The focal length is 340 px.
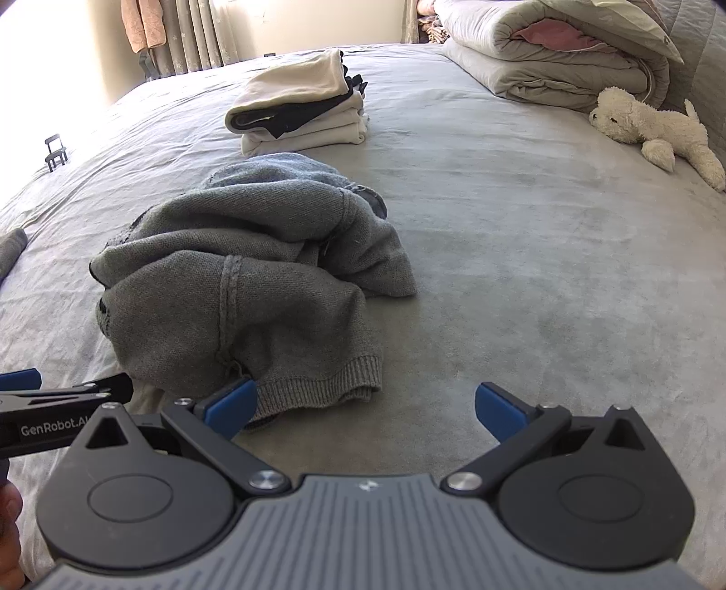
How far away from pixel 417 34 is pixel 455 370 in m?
2.34

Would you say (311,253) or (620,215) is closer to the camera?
(311,253)

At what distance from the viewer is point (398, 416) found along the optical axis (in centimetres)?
19.1

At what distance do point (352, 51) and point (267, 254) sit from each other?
4.018ft

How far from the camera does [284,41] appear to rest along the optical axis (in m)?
1.84

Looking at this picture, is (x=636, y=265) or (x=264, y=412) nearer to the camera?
(x=264, y=412)

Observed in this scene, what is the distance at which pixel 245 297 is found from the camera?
168 mm

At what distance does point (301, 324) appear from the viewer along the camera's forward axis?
0.655 ft

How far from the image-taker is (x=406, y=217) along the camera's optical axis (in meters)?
0.31

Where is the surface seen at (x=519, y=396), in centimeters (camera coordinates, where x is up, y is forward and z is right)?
(-6.0, 19.2, 9.7)

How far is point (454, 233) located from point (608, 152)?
15.52 inches

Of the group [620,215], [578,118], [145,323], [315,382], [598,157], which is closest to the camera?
[145,323]

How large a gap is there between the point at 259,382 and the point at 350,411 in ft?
0.18

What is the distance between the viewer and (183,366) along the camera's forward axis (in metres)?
0.17

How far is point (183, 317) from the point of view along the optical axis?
0.528 feet

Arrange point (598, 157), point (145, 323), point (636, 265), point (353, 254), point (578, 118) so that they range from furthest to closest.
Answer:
point (578, 118), point (598, 157), point (636, 265), point (353, 254), point (145, 323)

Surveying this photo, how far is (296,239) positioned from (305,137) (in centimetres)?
28.3

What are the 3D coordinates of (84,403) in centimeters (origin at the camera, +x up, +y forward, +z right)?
(-5.0, 11.5, -13.7)

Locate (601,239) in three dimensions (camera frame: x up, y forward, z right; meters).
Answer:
(0.064, 0.285, 0.246)

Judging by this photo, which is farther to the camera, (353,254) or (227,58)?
(227,58)

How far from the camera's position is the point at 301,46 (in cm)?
188.2

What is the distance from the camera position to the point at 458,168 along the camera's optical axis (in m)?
0.38

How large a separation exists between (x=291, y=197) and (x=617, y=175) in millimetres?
470
